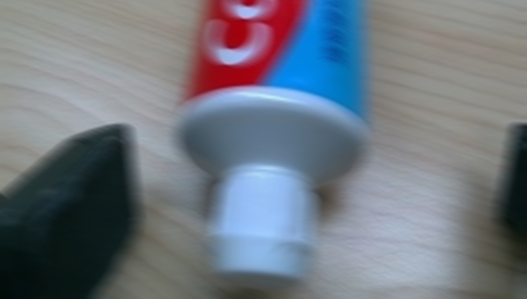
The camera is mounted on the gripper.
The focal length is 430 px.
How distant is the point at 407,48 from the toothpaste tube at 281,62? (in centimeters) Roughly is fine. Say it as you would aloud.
six centimetres
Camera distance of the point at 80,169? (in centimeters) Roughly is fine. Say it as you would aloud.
seven centimetres
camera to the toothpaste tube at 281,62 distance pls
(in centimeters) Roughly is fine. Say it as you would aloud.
eight centimetres
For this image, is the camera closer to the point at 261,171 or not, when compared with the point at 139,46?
yes
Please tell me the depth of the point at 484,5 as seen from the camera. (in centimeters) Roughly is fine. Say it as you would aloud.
thirteen centimetres
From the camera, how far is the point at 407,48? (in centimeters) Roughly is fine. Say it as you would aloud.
twelve centimetres
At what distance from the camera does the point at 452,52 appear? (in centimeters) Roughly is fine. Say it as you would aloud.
twelve centimetres
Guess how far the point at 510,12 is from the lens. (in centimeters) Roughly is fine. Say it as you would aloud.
twelve centimetres
